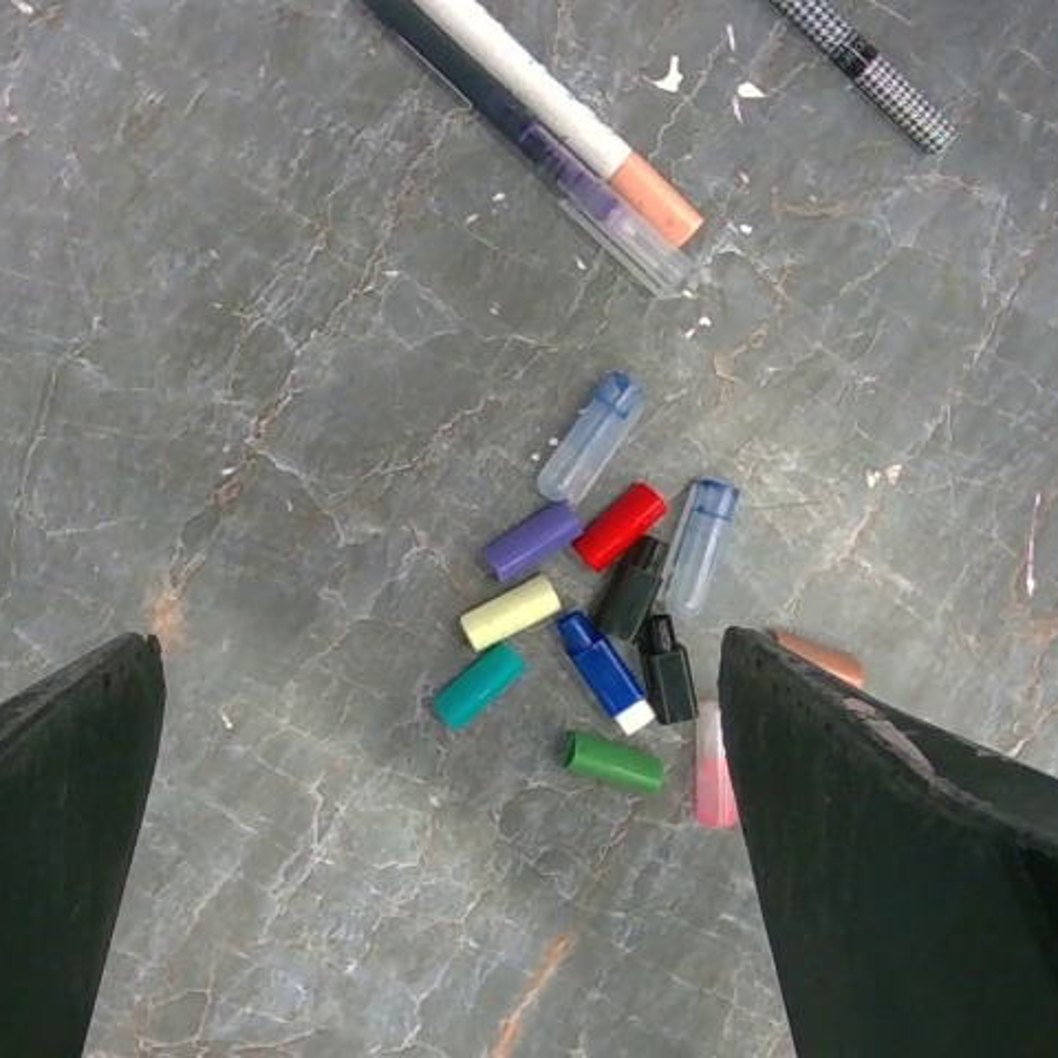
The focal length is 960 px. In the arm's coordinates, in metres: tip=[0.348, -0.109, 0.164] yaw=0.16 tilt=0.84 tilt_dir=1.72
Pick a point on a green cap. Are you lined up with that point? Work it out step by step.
Green cap: pixel (600, 759)
Going straight down, the gripper lands at: (438, 570)
Error right in the picture ≈ 0.050 m
Error up in the picture ≈ -0.060 m
Picture right, in the arm's axes = (cos(yaw), sin(yaw)) = (cos(0.16), sin(0.16)) = (0.987, 0.159)
Picture up, in the arm's axes = (-sin(yaw), cos(yaw)) = (-0.159, 0.987)
Move = error right × picture right + error up × picture up = 0.050 × (0.987, 0.159) + (-0.060) × (-0.159, 0.987) = (0.059, -0.051) m
Goal = tip + move = (0.348, -0.109) + (0.059, -0.051) = (0.407, -0.160) m
Distance to move = √(0.059² + (-0.051)²) = 0.078 m
Lined up (within 0.02 m)? 0.078 ≥ 0.02, so no
